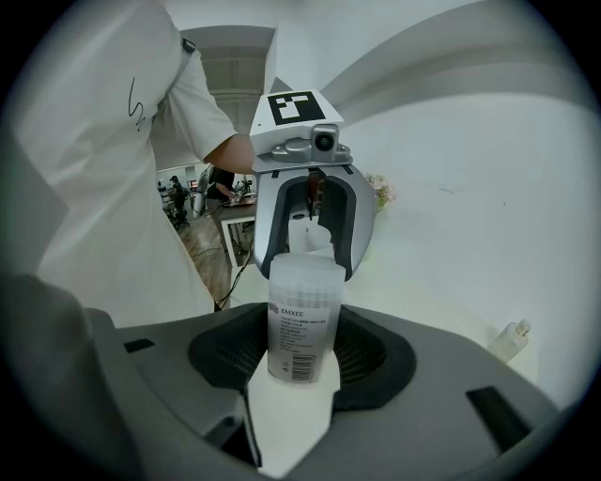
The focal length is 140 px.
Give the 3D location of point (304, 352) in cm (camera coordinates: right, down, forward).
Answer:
(0.2, 7.2, 7.4)

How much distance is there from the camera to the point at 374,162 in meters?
0.529

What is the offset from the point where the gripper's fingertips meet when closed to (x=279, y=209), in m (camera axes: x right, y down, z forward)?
(-0.010, -0.074, 0.001)

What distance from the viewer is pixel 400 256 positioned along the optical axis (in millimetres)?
484

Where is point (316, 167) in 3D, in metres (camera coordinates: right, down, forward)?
(0.015, -0.067, 0.129)

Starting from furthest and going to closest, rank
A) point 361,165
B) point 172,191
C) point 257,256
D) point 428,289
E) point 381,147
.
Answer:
1. point 172,191
2. point 361,165
3. point 381,147
4. point 428,289
5. point 257,256

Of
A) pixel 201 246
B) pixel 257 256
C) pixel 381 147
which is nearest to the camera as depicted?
pixel 257 256

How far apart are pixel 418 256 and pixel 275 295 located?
1.790ft

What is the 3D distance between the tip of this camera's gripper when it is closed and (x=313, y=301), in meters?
0.042

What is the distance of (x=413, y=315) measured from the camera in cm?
27.0

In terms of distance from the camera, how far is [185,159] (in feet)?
10.804

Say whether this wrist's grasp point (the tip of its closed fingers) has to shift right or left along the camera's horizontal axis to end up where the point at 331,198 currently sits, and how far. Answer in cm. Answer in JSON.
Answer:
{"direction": "right", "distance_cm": 3.8}

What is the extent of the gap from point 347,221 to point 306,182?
0.052 meters

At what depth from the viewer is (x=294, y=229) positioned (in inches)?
40.24

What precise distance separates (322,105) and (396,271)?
1.677 ft

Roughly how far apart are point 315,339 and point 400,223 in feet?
1.813

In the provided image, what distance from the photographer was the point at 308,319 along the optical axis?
72 mm

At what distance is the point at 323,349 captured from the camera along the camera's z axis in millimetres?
75

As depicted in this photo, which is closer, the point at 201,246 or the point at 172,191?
the point at 201,246

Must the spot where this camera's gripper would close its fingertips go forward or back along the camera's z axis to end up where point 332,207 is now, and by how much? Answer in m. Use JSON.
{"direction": "forward", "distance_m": 0.037}

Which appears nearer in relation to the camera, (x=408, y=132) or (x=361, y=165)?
(x=408, y=132)

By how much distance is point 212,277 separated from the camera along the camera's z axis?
6.270ft

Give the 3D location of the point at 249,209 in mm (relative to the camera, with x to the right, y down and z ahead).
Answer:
(-662, -361, 1739)

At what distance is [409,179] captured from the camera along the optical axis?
1.324ft

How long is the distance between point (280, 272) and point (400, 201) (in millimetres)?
559

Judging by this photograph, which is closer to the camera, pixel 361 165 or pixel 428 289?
pixel 428 289

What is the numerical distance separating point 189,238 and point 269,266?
4.274 m
